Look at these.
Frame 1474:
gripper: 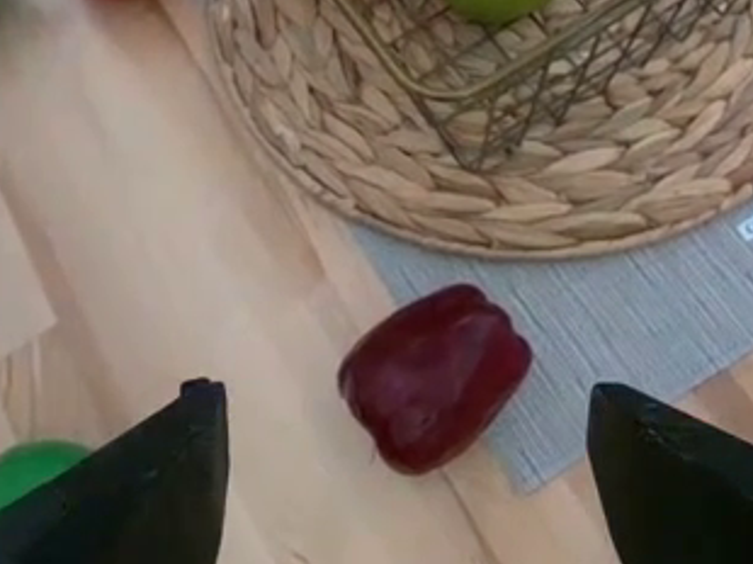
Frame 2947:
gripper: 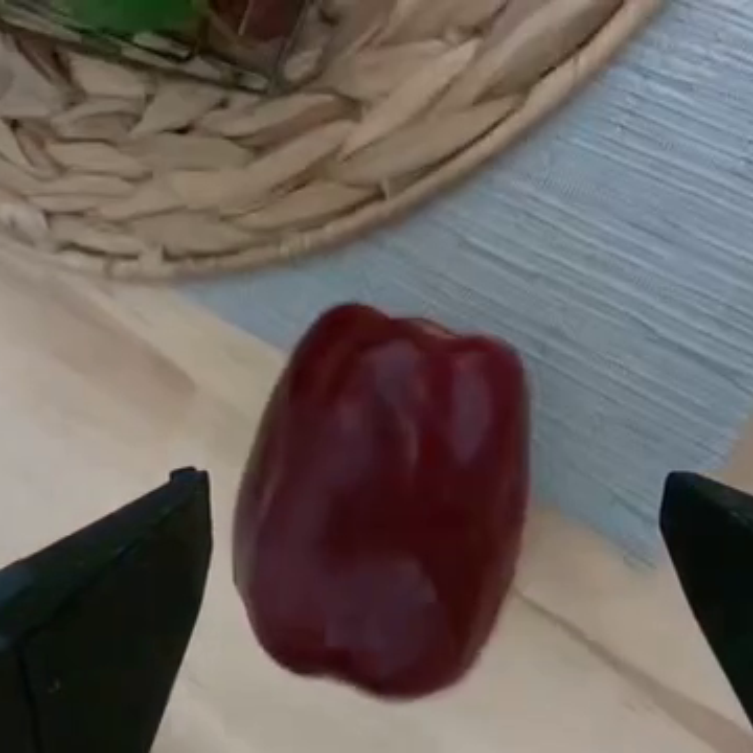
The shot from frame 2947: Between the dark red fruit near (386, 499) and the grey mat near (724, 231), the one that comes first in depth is the dark red fruit.
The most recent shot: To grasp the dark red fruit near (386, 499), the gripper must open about 0.062 meters.
